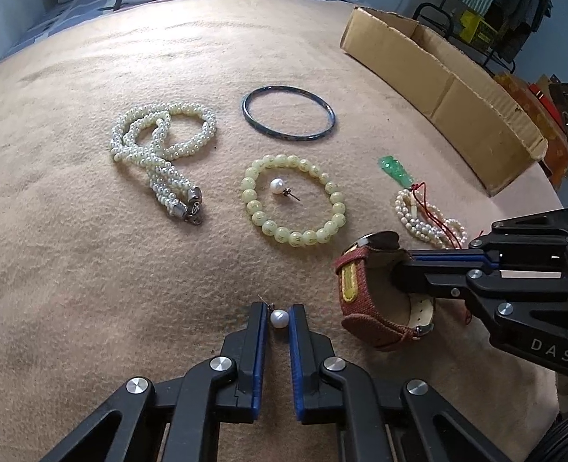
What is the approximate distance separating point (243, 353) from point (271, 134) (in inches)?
5.51

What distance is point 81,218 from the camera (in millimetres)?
122

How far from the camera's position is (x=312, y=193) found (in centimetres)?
15.9

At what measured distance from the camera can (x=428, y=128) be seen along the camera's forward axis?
0.752 ft

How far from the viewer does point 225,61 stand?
217mm

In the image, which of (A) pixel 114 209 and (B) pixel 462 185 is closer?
(A) pixel 114 209

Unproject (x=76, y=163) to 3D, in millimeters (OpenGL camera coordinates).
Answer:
(-137, 47, -138)

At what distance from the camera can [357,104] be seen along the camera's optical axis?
0.219 m

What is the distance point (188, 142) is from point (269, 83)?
0.334 feet

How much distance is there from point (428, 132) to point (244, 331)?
0.797ft

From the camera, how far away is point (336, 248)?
0.145 meters

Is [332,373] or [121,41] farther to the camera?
[121,41]

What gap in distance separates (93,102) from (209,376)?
22.6 centimetres

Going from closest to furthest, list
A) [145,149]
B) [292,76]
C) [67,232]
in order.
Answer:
[67,232] → [145,149] → [292,76]

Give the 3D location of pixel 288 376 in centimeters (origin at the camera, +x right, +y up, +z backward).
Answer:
(0.3, -6.5, -11.0)

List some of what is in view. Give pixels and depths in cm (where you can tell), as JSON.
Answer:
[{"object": "loose pearl earring", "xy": [279, 318], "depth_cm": 11.7}, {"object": "bead bracelet", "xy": [294, 200]}, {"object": "blanket", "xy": [55, 273], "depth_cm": 10.5}]

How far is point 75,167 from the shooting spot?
0.446 ft

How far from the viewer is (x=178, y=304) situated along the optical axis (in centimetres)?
11.5
